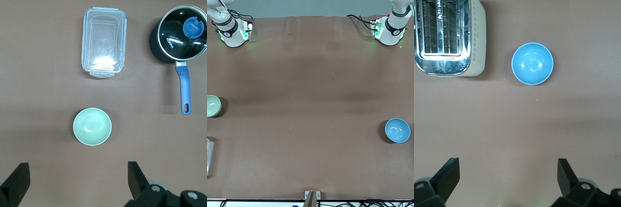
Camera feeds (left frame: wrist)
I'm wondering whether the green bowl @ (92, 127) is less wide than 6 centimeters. Nope.
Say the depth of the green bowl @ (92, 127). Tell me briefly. That's 63.1 centimeters.
